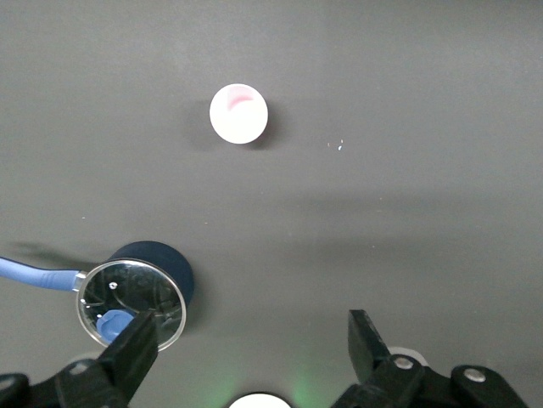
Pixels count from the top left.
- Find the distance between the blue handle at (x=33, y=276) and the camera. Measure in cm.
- 48.7 cm.
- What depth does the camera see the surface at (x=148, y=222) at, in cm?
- 56.0 cm.
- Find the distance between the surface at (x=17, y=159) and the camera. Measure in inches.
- 20.9 in.
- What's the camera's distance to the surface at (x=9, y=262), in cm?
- 48.3 cm.
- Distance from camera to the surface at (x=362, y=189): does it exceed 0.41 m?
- Yes.
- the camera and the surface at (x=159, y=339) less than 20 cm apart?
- No.
